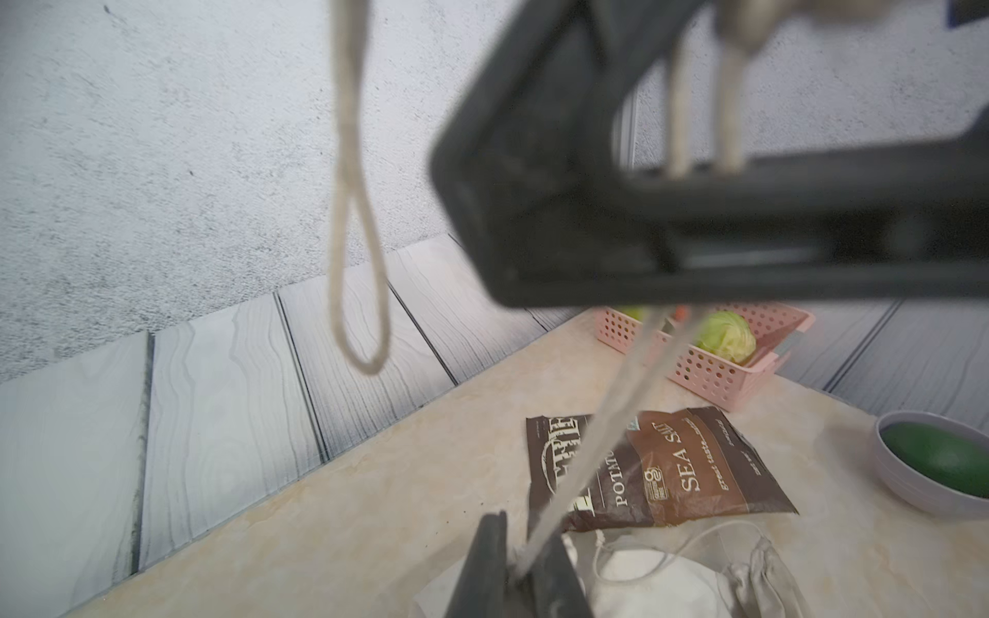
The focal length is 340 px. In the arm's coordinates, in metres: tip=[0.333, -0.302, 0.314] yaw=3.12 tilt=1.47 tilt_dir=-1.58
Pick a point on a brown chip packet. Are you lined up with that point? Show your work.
Brown chip packet: at (681, 470)
Going straight down, the gripper lands: below the picture
Offset right in the picture ≈ 0.176 m
Offset up in the picture ≈ 0.194 m
Picture right, in the arm's axes = (cos(yaw), sin(yaw)) = (cos(3.12), sin(3.12)) = (-1.000, 0.022)
Picture up, in the arm's axes = (-sin(yaw), cos(yaw)) = (-0.022, -1.000)
Move = offset right × picture right + offset up × picture up = 0.176 × (-1.000, 0.022) + 0.194 × (-0.022, -1.000) = (-0.180, -0.190) m
New position = tip + move = (0.333, -0.302) + (-0.180, -0.190) = (0.153, -0.492) m
Length of the move = √((-0.180)² + (-0.190)²) = 0.262 m
Lined up (within 0.02 m)? 0.262 ≥ 0.02, so no
